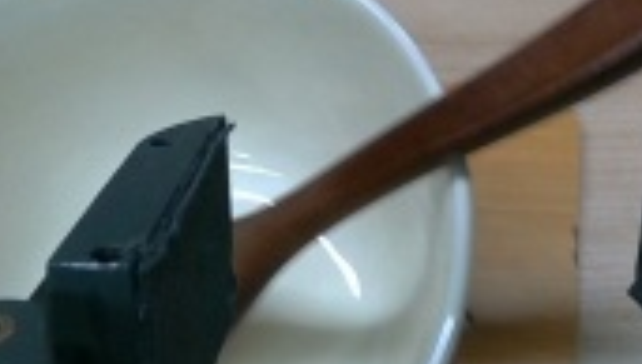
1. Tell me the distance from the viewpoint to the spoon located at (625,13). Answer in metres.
approx. 0.092 meters
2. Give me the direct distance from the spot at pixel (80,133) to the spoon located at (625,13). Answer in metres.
approx. 0.126 meters
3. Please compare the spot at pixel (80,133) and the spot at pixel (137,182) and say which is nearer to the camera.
the spot at pixel (137,182)
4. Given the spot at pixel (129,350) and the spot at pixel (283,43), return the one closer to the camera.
the spot at pixel (129,350)
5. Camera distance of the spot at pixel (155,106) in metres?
approx. 0.182 meters
